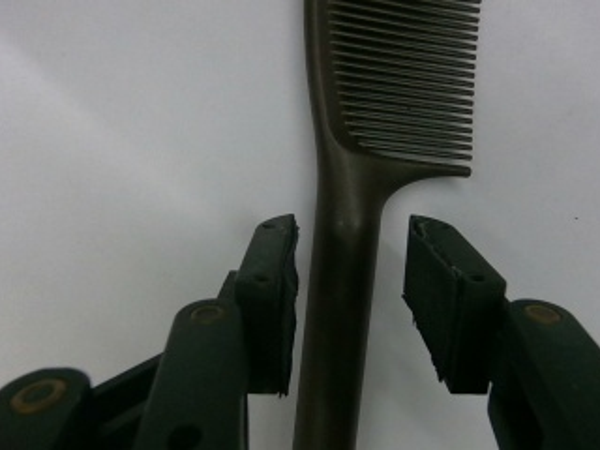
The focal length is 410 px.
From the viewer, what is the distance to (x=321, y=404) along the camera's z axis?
0.308ft

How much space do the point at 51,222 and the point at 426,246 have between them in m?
0.10

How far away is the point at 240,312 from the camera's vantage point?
70 millimetres

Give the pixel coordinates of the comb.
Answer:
[362, 188]

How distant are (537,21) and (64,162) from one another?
0.14m

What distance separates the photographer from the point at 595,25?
0.12 metres

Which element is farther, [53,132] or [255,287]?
[53,132]

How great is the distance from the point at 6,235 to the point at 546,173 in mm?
163

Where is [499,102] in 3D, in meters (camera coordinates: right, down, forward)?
(0.061, -0.038, 0.122)

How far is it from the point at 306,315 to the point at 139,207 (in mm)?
59

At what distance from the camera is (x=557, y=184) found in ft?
0.41

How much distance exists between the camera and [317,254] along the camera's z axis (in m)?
0.10

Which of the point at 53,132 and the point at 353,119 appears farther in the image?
the point at 53,132

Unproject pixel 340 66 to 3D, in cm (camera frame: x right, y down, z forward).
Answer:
(0.9, -3.6, 9.2)

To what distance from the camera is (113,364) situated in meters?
0.13

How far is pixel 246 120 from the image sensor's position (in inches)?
4.68

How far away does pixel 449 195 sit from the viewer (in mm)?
125

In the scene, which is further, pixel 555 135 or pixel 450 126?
pixel 555 135
